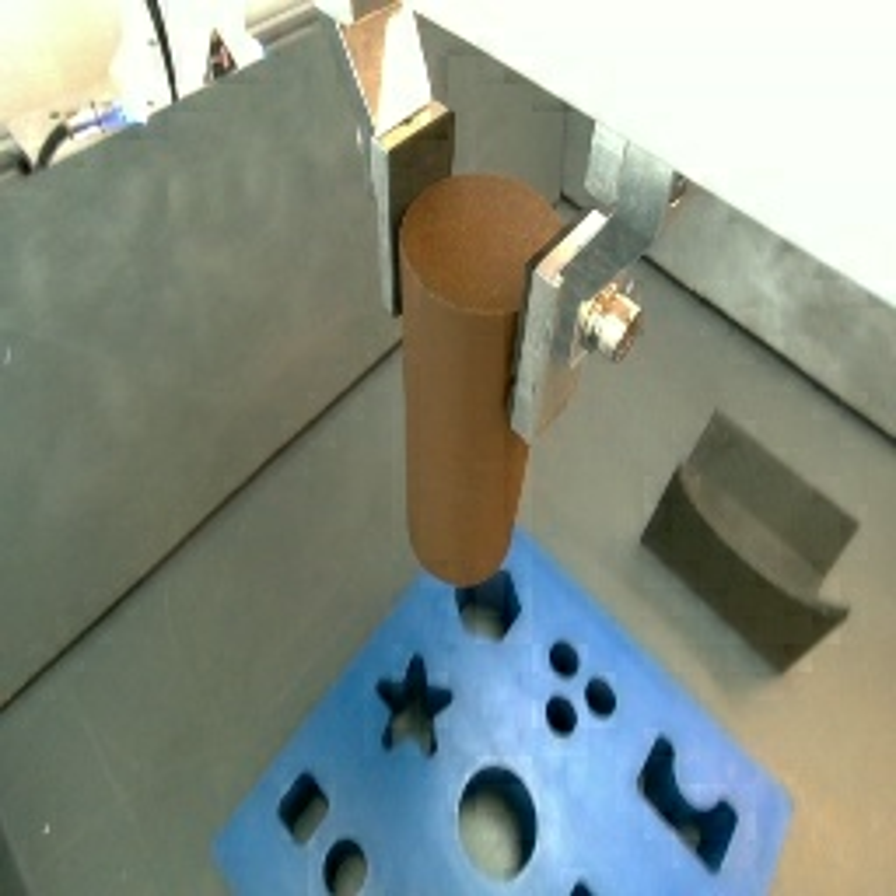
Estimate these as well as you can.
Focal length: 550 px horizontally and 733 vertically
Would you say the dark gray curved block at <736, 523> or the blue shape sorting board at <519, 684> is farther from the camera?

the dark gray curved block

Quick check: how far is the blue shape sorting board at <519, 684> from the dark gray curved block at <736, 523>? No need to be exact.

0.24m

